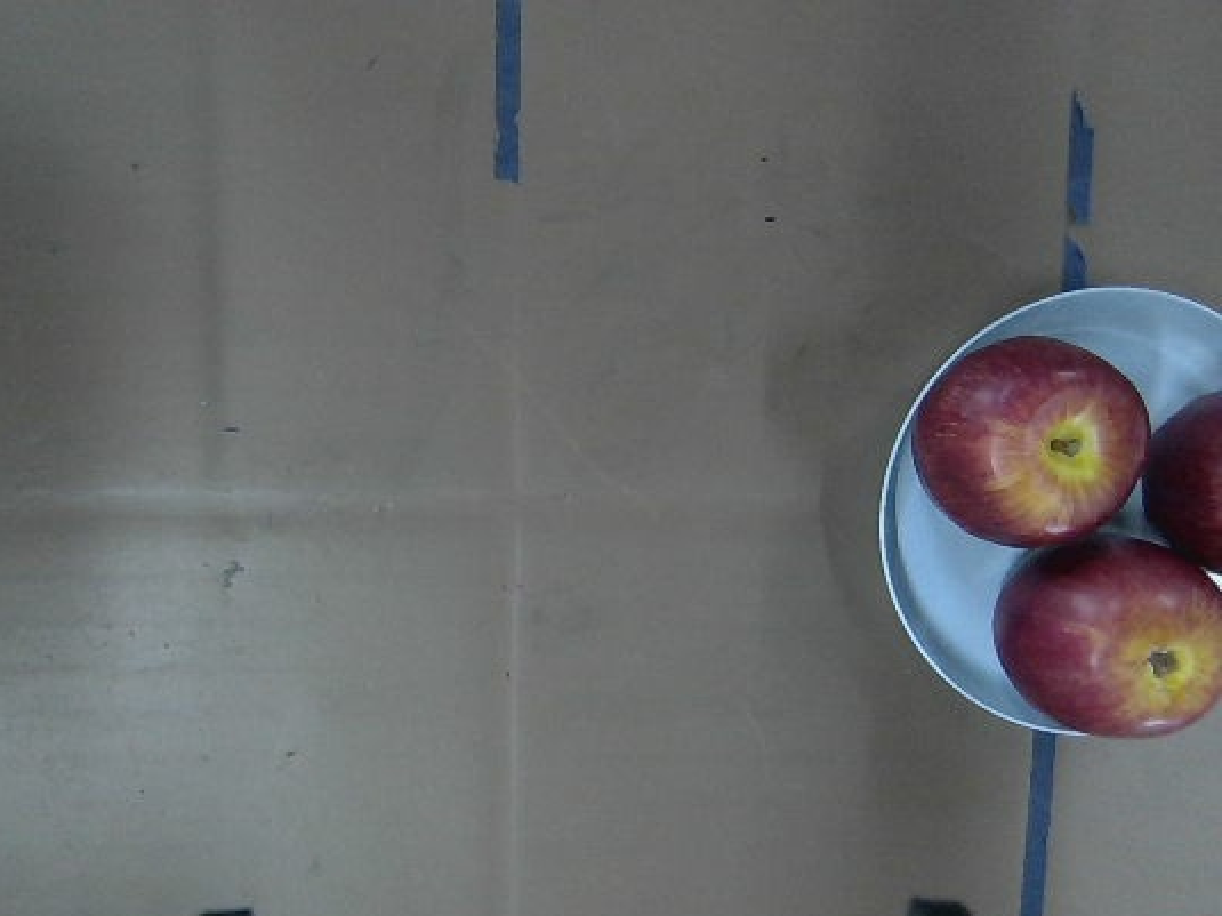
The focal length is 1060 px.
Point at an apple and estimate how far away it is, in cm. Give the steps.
Location: (1031, 432)
Edges: (927, 390), (1130, 491)
Apparent size = √((1130 - 927)² + (491 - 390)²) = 227 px
Real size ≈ 7.9 cm
Depth = focal length · real size / apparent size = 1060 · 7.9 / 227 = 36.9 cm
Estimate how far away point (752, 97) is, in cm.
43.0
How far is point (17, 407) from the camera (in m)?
0.441
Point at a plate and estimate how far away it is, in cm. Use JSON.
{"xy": [1159, 336], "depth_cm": 43.3}
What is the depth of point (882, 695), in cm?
45.7
